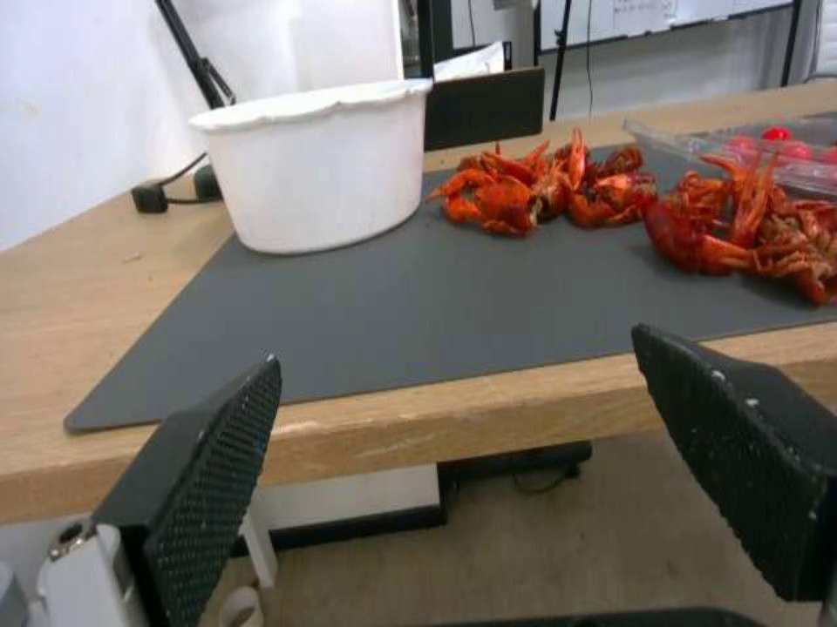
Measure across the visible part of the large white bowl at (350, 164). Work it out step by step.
Actual size ≈ 17.6 cm
Edges: (220, 186), (422, 152)
Size in the image = √((422 − 220)² + (186 − 152)²) = 205 px
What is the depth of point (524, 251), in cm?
30.6
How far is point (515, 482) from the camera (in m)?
1.221
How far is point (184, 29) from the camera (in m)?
0.622
